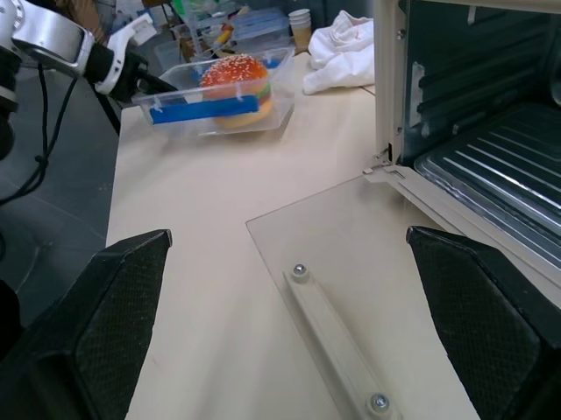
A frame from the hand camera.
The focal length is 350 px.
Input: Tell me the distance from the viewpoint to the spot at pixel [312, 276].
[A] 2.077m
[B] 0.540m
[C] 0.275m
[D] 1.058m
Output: C
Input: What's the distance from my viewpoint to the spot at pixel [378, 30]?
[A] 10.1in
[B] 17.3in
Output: A
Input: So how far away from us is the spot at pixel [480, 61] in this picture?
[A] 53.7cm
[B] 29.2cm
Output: B
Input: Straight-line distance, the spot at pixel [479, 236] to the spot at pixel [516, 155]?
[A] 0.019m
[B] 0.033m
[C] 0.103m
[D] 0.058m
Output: C
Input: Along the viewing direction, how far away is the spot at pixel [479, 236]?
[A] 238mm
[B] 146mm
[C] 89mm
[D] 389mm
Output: A
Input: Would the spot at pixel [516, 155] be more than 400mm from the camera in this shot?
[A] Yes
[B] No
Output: B
